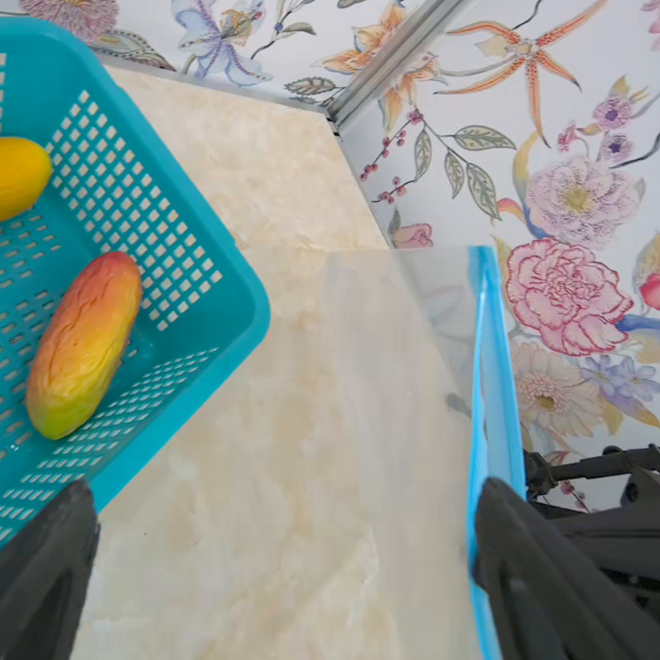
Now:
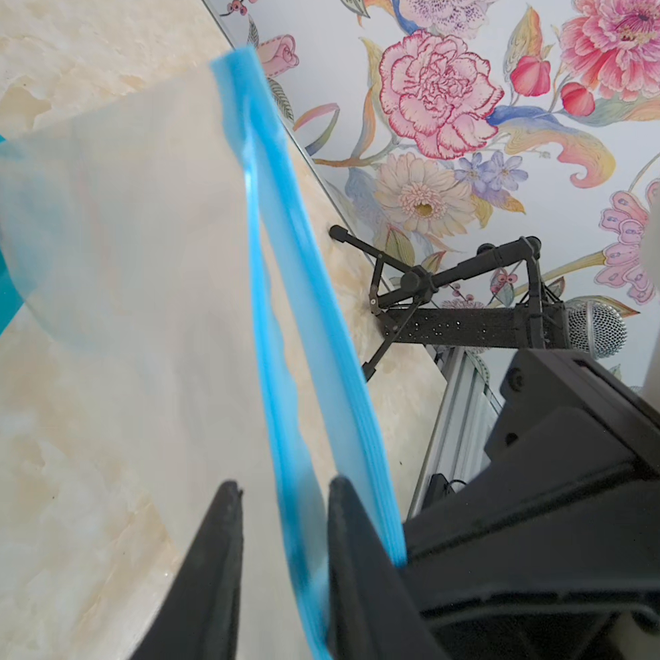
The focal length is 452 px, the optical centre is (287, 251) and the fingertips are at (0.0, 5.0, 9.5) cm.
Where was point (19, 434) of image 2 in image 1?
[184, 480]
